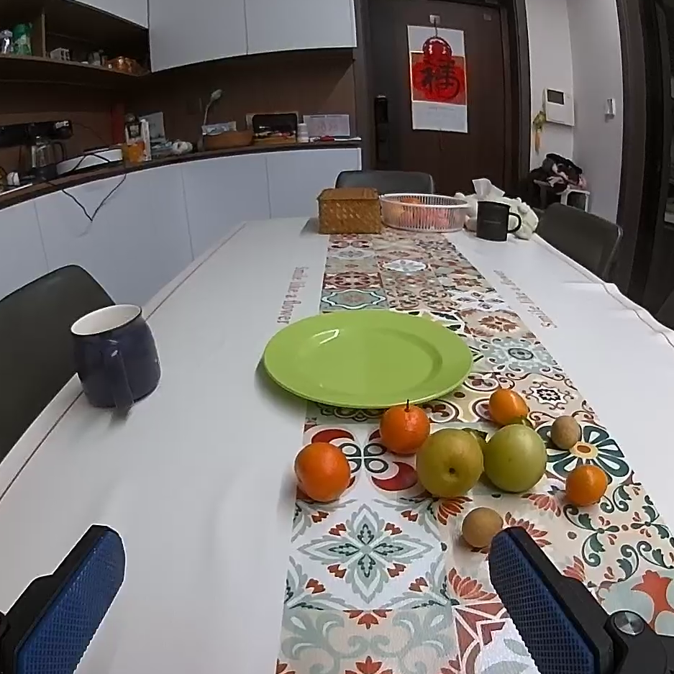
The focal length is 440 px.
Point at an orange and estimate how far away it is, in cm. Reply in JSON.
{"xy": [321, 465], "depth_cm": 29.9}
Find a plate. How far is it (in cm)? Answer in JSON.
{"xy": [369, 358], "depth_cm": 48.8}
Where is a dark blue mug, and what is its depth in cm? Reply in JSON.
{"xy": [117, 361], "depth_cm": 39.2}
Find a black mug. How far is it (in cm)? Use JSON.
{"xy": [493, 215], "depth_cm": 99.3}
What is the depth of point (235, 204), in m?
2.075
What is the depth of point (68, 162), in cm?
122.3
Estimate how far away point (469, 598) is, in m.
0.238
